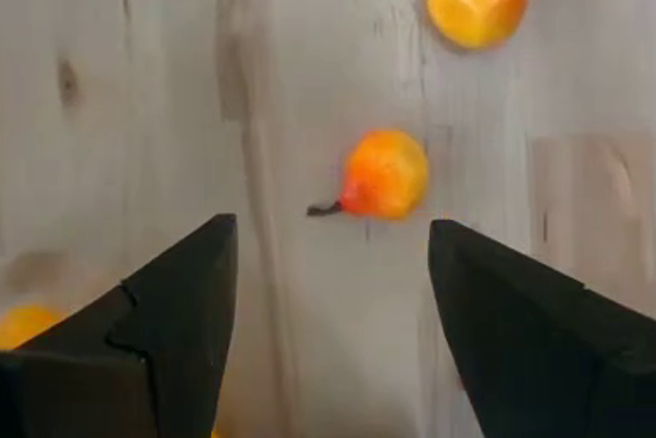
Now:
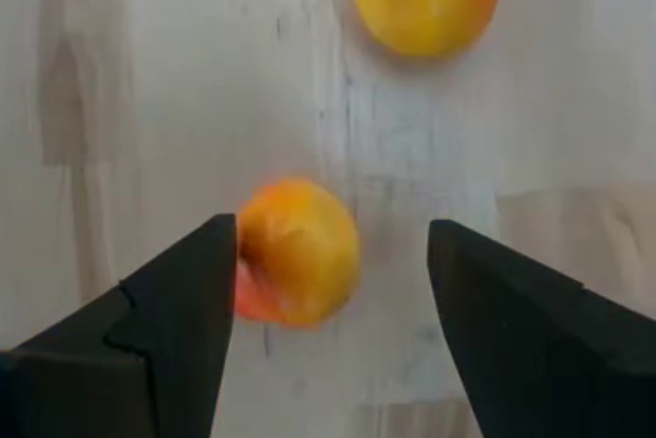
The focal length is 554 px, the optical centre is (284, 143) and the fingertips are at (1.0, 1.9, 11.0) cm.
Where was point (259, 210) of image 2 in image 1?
[364, 150]
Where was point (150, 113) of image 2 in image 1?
[290, 86]
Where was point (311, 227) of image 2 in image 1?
[397, 160]
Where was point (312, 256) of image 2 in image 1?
[398, 179]
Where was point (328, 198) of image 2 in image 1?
[408, 140]
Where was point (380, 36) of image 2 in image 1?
[446, 33]
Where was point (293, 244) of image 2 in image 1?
[386, 171]
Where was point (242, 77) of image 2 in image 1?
[351, 61]
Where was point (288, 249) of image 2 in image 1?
[383, 175]
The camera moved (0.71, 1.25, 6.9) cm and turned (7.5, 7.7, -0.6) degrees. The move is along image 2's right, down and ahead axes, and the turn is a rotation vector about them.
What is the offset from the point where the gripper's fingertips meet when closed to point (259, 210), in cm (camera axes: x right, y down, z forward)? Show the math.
In image 1: (364, 150)
Lens distortion: small
Without the rotation = (364, 150) rotated by (-7.5, -7.7, 0.6) degrees = (289, 223)
Parallax in x = 289 - 259 = 30 px
Pixels from centre = 289 - 284 = 5 px
Depth = (focal length * move right - pixels from centre * move ahead) / parallax = (554 * 0.71 - 5 * 6.9) / 30 = (393.34 - 34.5) / 30 = 358.84 / 30 = 12.0 cm
Right of the camera = (x - centre x) * depth / focal length = (259 - 284) * 12.0 / 554 = -0.5 cm
Down from the camera = (y - centre y) * depth / focal length = (210 - 143) * 12.0 / 554 = 1.5 cm
From the fingertips = (right, down, depth) - fingertips = (-0.5, 1.5, 12.0) - (1.0, 1.9, 11.0) = (-1.5, -0.4, 1.0) cm
Would closing now pinch that exact spot? maybe
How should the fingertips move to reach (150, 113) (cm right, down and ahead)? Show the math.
In image 1: (290, 86)
Lens distortion: small
Without the rotation = (290, 86) rotated by (-7.5, -7.7, 0.6) degrees = (215, 158)
Parallax in x = 215 - 150 = 65 px
Pixels from centre = 215 - 284 = -69 px
Depth = (focal length * move right - pixels from centre * move ahead) / parallax = (554 * 0.71 - (-69) * 6.9) / 65 = (393.34 - (-476.1)) / 65 = 869.44 / 65 = 13.4 cm
Right of the camera = (x - centre x) * depth / focal length = (150 - 284) * 13.4 / 554 = -3.2 cm
Down from the camera = (y - centre y) * depth / focal length = (113 - 143) * 13.4 / 554 = -0.7 cm
From the fingertips = (right, down, depth) - fingertips = (-3.2, -0.7, 13.4) - (1.0, 1.9, 11.0) = (-4.2, -2.6, 2.4) cm
Would closing now pinch that exact spot? no
